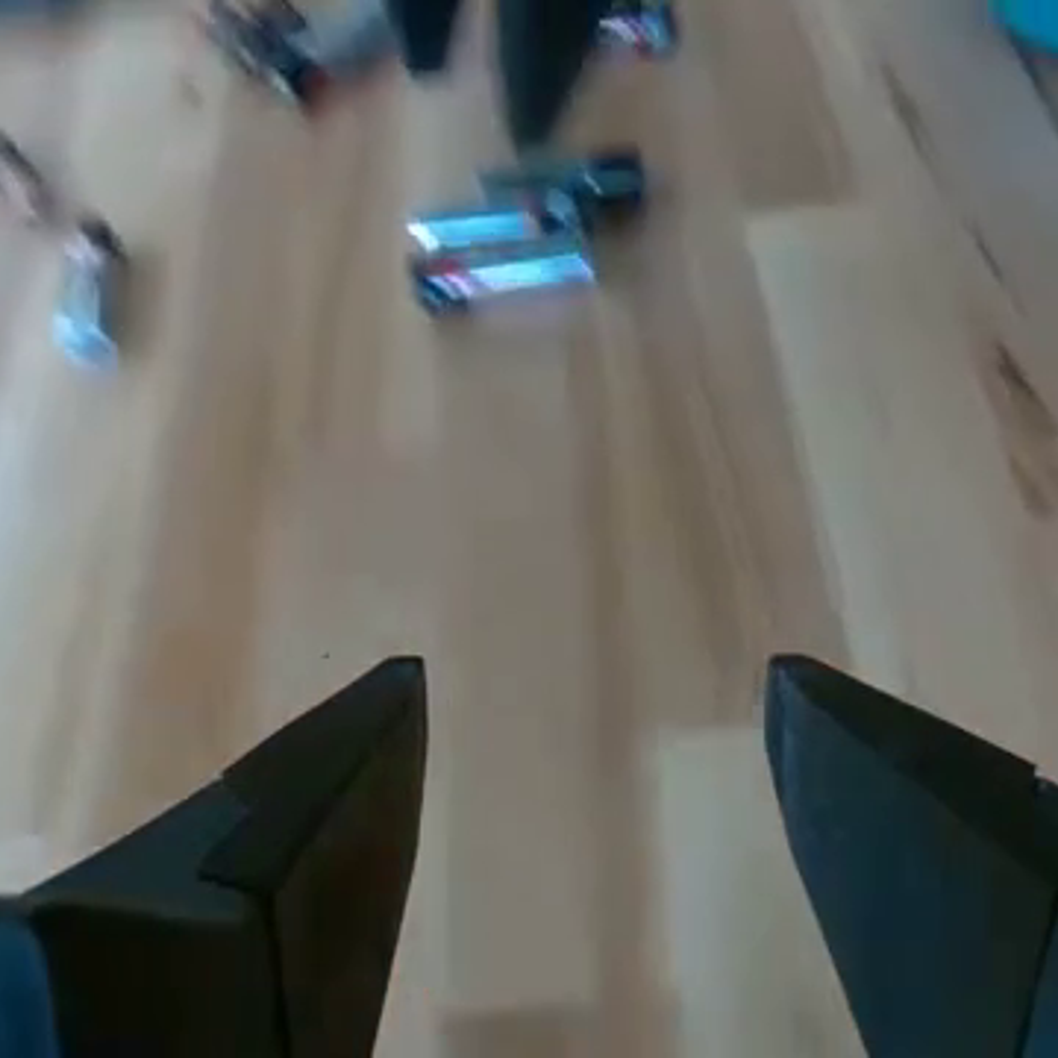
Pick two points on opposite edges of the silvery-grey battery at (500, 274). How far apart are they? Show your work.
Actual size ≈ 4.9 cm
Opposite edges: (415, 287), (592, 261)
Size in the image = sqrt((592 - 415)^2 + (287 - 261)^2) = 179 px
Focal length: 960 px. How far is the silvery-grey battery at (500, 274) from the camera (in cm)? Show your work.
Depth = focal length * actual size / size in the image = 960 * 4.9 / 179 = 26.3 cm
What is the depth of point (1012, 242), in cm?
24.2
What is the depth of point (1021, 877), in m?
0.062
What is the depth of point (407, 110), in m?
0.316
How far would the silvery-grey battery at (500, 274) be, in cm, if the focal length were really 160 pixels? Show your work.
Depth = focal length * actual size / size in the image = 160 * 4.9 / 179 = 4.4 cm
